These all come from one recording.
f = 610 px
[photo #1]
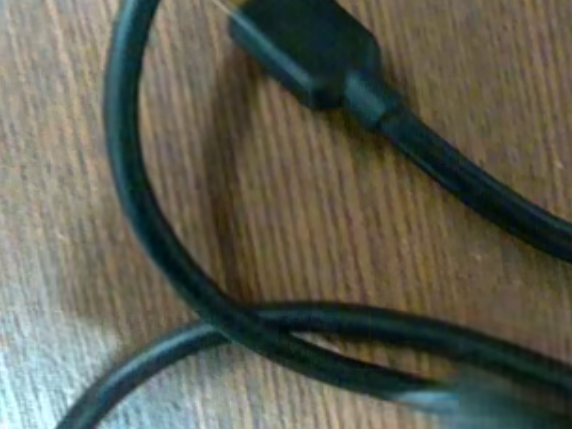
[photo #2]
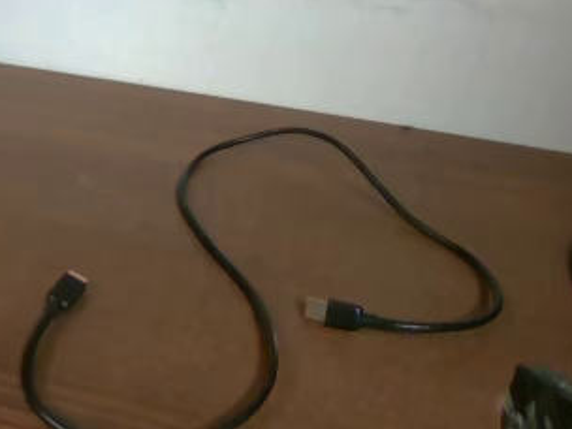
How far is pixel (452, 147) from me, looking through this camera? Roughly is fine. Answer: 61 cm
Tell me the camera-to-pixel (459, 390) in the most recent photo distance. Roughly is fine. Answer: 35 cm
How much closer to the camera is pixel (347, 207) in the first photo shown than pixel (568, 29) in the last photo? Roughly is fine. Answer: 47 cm
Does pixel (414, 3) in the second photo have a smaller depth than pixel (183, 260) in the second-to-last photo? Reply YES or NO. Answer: NO
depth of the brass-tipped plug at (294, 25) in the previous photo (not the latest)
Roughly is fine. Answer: 10 cm
